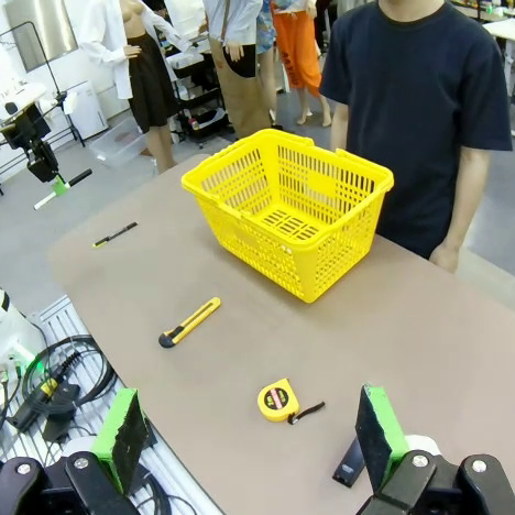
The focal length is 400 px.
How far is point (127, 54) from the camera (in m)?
1.972
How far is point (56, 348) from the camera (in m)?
0.955
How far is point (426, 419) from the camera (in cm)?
54.4
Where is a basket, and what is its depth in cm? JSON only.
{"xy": [292, 206], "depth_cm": 93.0}
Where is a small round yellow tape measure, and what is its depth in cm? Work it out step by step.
Position in the image: (280, 404)
Edge pixels: (260, 411), (294, 394)
Size in pixels = √((294 − 260)² + (411 − 394)²) = 38 px
True size ≈ 5.8 cm
Depth = focal length × true size ÷ size in pixels = 400 × 5.8 ÷ 38 = 61.1 cm
